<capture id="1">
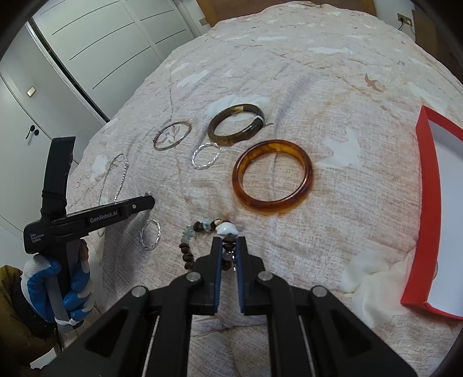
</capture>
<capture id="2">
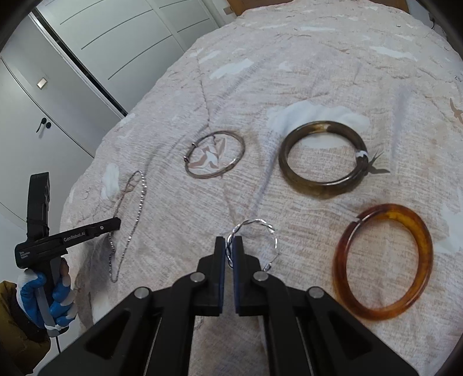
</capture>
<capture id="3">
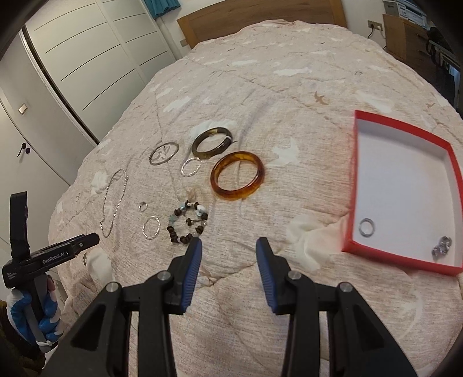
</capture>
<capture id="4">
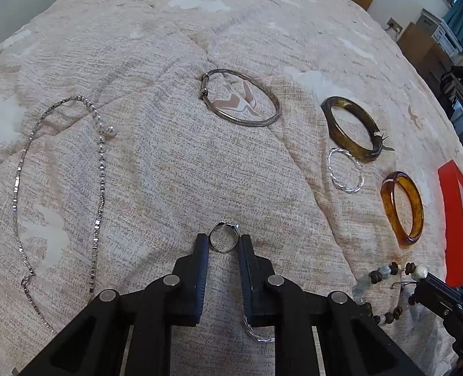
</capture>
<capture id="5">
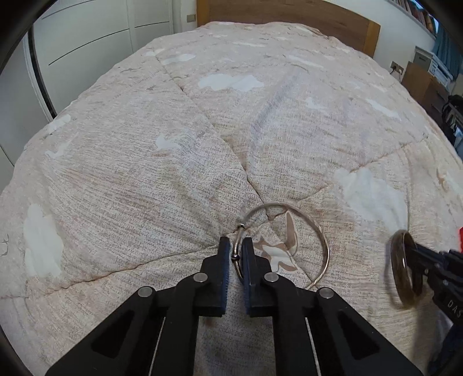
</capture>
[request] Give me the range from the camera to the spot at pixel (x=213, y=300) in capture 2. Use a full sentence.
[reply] Measured from the camera, the spot at pixel (x=213, y=300) in capture 2 is 6.5 cm away.
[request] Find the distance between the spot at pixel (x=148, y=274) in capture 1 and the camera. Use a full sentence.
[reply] Looking through the camera, the spot at pixel (x=148, y=274) in capture 1 is about 17.5 cm away.
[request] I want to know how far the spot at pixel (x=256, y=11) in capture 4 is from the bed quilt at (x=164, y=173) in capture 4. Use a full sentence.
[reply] distance from the spot at pixel (x=256, y=11) in capture 4 to the bed quilt at (x=164, y=173) in capture 4 is roughly 34.2 cm
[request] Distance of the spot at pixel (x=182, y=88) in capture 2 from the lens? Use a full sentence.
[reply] The spot at pixel (x=182, y=88) in capture 2 has a depth from the camera of 38.2 cm.
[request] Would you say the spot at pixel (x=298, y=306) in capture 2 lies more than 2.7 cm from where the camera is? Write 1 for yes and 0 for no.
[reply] 1
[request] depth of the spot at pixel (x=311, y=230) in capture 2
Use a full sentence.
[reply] The spot at pixel (x=311, y=230) in capture 2 sits 10.8 cm from the camera.
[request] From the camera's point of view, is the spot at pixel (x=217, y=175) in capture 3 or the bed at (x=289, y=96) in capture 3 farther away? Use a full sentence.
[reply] Depth comparison of the bed at (x=289, y=96) in capture 3 and the spot at pixel (x=217, y=175) in capture 3: the farther is the bed at (x=289, y=96) in capture 3.
